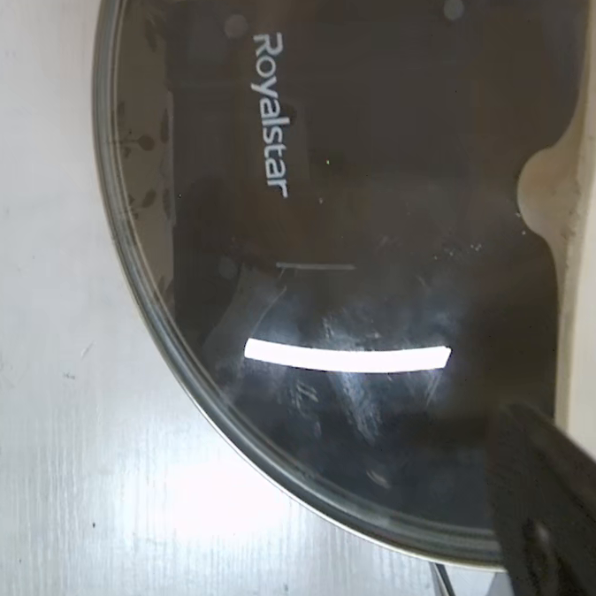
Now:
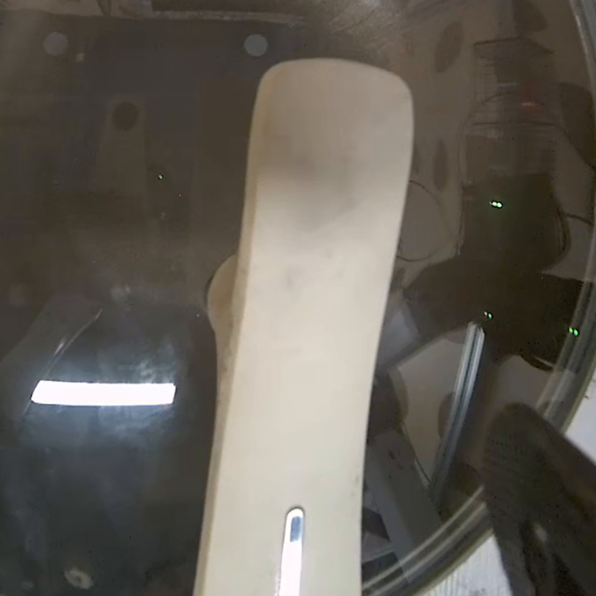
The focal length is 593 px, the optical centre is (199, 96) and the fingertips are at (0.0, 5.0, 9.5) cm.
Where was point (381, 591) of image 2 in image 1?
out of view
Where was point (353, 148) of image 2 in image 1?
out of view
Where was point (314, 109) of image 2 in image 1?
out of view
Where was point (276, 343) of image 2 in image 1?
out of view
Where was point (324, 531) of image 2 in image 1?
out of view
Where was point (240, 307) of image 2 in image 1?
[589, 171]
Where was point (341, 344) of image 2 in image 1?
out of view
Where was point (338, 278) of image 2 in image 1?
out of view
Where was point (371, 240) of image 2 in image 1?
out of view
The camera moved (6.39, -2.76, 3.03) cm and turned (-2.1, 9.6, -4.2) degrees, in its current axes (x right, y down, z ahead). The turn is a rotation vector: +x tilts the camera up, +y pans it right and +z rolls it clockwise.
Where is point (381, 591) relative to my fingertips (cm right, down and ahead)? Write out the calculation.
In image 1: out of view, so can't triangulate
Estimated depth ≈ 20.2 cm
Right of the camera ≈ 6.2 cm
Down from the camera ≈ 15.8 cm
Offset = (right, down, depth) - fingertips = (6.2, 15.8, 20.2) - (0.0, 5.0, 9.5) = (6.2, 10.8, 10.7) cm
Between the fingers? no
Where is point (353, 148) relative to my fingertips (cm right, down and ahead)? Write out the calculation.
In image 1: out of view, so can't triangulate
Estimated depth ≈ 13.6 cm
Right of the camera = (x - centre x) · depth / focal length = (353 - 199) · 13.6 / 593 = 3.5 cm
Down from the camera = (y - centre y) · depth / focal length = (148 - 96) · 13.6 / 593 = 1.2 cm
Offset = (right, down, depth) - fingertips = (3.5, 1.2, 13.6) - (0.0, 5.0, 9.5) = (3.5, -3.8, 4.1) cm
Between the fingers? no
